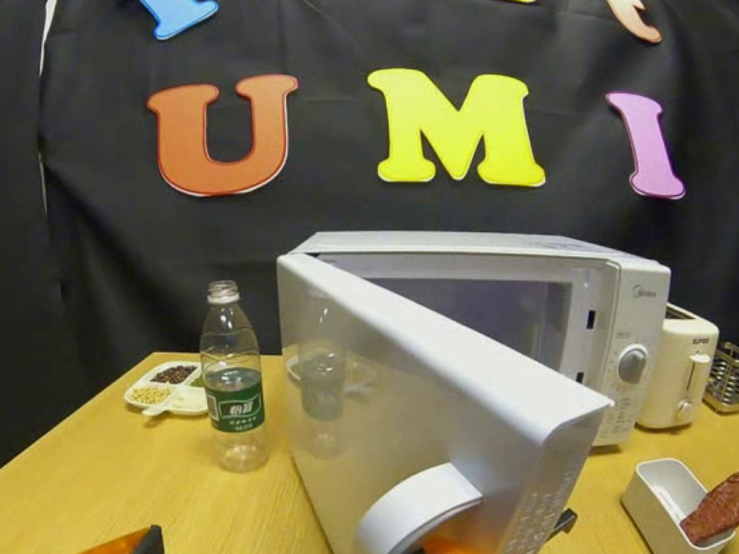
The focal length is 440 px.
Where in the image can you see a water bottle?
[238,395]

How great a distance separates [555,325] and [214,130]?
74.1 cm

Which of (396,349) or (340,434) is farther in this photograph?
(340,434)

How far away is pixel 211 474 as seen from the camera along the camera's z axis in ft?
1.268

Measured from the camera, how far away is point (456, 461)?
0.130m

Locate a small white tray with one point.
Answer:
[662,502]

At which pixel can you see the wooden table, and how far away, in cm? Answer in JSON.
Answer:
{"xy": [181, 531], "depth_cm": 28.7}

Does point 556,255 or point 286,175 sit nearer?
point 556,255

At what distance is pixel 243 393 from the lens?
0.396m

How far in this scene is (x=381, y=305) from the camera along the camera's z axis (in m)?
0.217

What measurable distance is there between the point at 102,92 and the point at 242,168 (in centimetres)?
40.8

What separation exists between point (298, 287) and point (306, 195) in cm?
53.9

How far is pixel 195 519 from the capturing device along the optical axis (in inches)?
12.08

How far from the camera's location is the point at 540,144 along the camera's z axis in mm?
864

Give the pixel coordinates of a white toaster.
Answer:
[687, 370]

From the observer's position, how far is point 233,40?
0.790 meters

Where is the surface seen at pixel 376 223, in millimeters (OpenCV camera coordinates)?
(16, -121, 845)

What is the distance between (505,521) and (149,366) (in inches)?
28.57

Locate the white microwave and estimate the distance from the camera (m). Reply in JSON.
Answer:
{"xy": [580, 295], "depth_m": 0.421}

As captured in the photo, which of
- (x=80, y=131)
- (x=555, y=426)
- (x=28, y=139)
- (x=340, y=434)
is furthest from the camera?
(x=80, y=131)

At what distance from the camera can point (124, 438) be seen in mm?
436

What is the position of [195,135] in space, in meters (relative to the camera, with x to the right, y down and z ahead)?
(-0.338, -0.349, 0.792)
